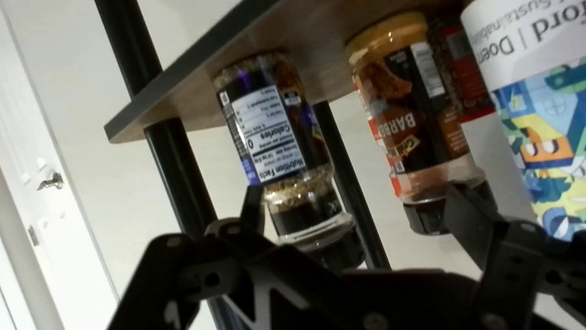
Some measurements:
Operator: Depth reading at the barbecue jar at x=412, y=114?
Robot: ~20.5 centimetres.
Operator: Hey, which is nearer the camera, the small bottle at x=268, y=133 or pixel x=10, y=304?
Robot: The small bottle at x=268, y=133.
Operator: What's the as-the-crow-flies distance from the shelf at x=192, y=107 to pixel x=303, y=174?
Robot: ~10.6 centimetres.
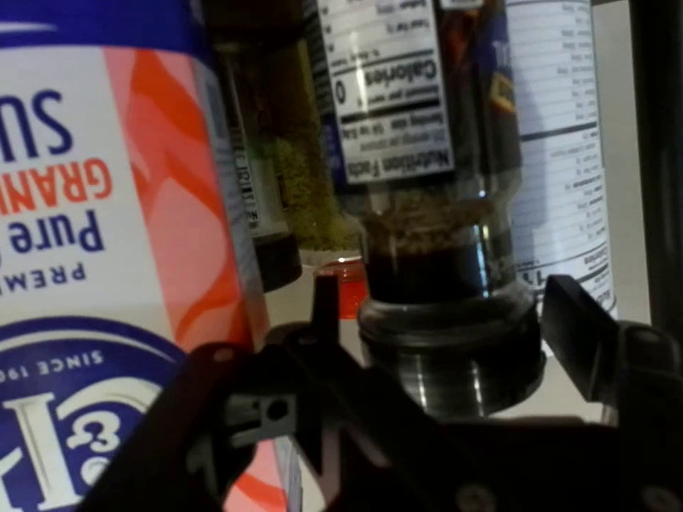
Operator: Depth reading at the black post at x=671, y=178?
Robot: ~28.6 centimetres.
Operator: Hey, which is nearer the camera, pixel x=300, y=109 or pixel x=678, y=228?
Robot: Pixel x=300, y=109.
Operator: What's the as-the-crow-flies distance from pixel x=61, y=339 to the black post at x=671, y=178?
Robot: ~30.4 centimetres.
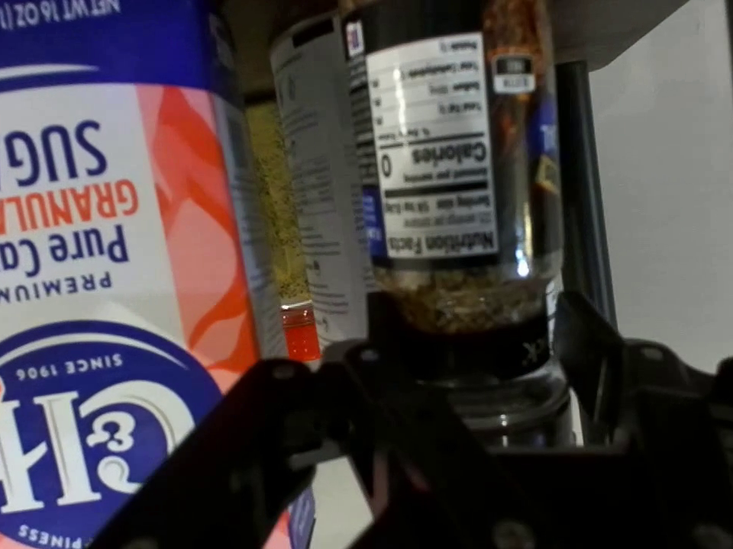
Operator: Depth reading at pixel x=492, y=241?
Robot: ~13.2 centimetres.
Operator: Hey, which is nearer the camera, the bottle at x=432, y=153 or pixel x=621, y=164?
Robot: The bottle at x=432, y=153.
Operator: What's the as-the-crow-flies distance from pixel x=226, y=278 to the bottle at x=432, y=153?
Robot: ~6.0 centimetres.
